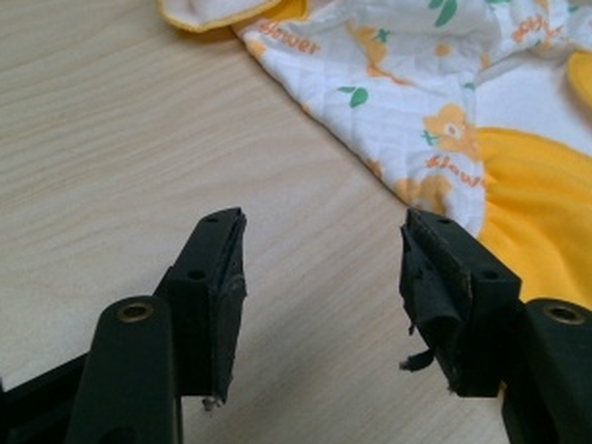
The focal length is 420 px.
Going straight from the garment @ 500,116 to the surface at 413,41 covers 53 mm.
Comparing the surface at 134,219 with the garment @ 500,116, the nearer to the camera is the surface at 134,219.
Of the two, the surface at 508,24 and the surface at 26,105, the farther is the surface at 508,24.
The surface at 508,24 lies at a distance from the surface at 338,85 of about 101 mm.
